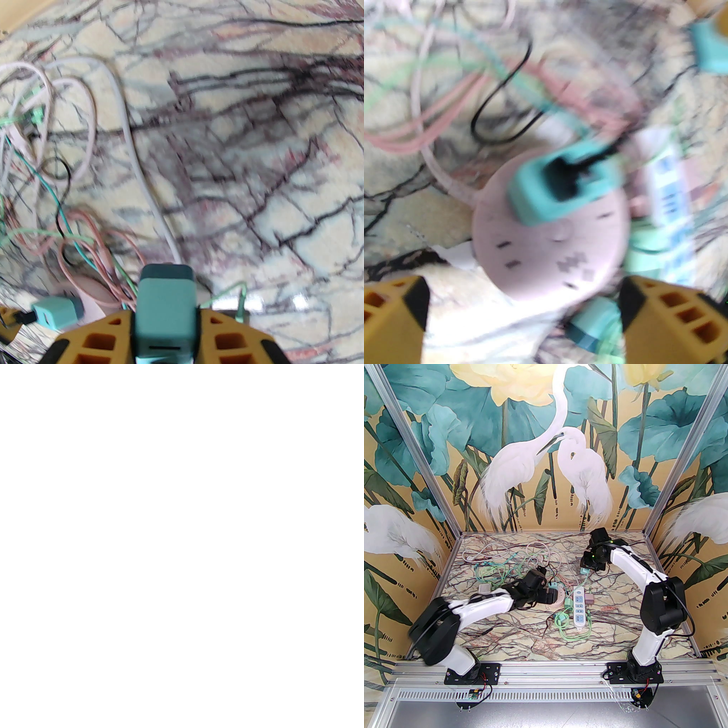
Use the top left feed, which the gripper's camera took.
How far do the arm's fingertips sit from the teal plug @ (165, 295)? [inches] 0.2
